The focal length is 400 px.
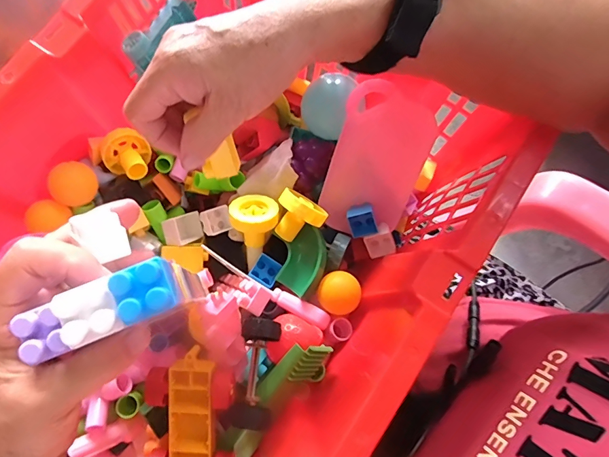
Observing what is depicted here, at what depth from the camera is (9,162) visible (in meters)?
0.297

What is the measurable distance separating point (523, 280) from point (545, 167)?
0.433ft

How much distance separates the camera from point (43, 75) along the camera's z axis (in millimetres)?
284

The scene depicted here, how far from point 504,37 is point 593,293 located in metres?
0.853

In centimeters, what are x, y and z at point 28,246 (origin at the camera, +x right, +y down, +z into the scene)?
(-12.8, 0.8, 17.3)

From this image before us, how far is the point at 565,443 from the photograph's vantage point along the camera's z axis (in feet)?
0.740

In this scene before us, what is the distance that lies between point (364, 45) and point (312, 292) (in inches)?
8.25

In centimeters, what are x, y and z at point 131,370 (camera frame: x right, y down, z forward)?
(-15.0, 12.3, 33.1)

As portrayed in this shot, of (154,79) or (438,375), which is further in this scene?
(438,375)

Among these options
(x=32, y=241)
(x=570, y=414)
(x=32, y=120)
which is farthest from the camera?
(x=32, y=120)

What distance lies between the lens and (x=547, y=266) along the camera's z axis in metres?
0.901

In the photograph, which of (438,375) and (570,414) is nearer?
(570,414)

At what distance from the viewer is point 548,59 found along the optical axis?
23.3 centimetres

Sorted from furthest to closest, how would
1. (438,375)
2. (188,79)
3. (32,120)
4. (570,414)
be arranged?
(438,375) > (32,120) > (570,414) > (188,79)

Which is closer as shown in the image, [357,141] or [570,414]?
[570,414]

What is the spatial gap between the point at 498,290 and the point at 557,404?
23.5cm

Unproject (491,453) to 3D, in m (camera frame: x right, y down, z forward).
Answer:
(0.113, 0.138, 0.252)

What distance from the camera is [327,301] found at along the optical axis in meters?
0.342

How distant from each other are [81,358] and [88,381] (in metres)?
0.011

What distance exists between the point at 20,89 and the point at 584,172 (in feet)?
1.655

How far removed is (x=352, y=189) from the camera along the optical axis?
366mm

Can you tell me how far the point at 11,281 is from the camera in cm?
16.9

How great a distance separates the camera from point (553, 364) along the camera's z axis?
0.256 m
